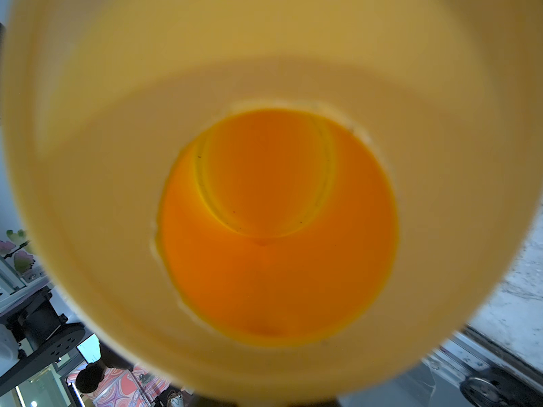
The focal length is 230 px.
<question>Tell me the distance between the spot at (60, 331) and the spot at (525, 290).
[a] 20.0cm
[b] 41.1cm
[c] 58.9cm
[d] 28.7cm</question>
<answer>[c] 58.9cm</answer>
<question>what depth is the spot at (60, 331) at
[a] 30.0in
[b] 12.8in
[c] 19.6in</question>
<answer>[b] 12.8in</answer>
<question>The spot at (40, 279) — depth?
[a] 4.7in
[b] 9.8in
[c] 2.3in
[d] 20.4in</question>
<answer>[d] 20.4in</answer>
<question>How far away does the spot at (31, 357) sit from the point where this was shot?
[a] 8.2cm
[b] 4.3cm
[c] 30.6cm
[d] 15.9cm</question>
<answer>[c] 30.6cm</answer>
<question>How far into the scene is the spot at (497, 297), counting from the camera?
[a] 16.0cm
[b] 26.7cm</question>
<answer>[b] 26.7cm</answer>
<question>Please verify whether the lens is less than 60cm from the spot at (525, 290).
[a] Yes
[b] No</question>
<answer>[a] Yes</answer>
